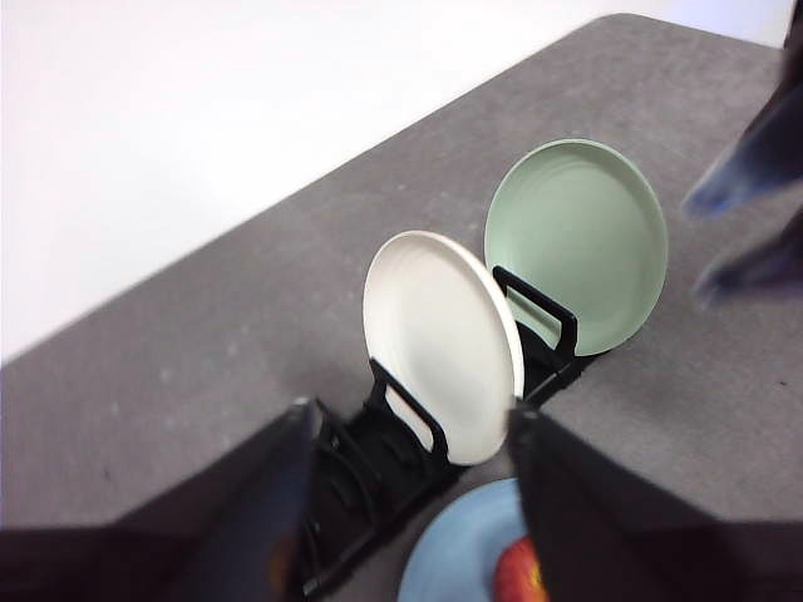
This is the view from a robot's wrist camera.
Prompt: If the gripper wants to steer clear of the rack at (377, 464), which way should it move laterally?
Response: right

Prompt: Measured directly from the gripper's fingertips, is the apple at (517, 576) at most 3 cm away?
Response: No.

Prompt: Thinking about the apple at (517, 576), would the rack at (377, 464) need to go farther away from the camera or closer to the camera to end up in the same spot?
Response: closer

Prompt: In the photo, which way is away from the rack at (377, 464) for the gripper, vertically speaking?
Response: up

